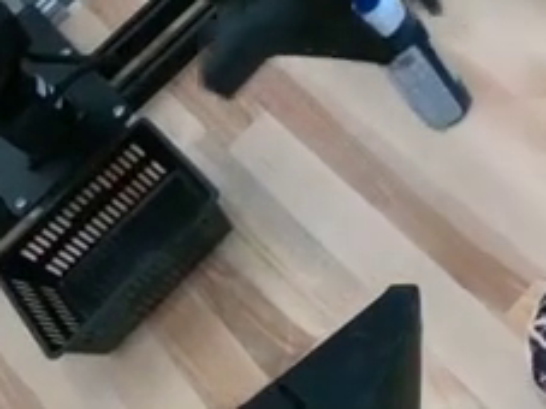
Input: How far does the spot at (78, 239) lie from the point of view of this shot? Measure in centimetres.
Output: 65.6 centimetres
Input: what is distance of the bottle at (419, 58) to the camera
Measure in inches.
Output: 17.0 inches
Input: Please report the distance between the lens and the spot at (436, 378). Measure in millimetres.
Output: 482 millimetres
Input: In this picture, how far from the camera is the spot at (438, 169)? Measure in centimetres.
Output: 54.9 centimetres
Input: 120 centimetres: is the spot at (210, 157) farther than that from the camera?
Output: no
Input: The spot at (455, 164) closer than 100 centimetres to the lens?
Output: yes
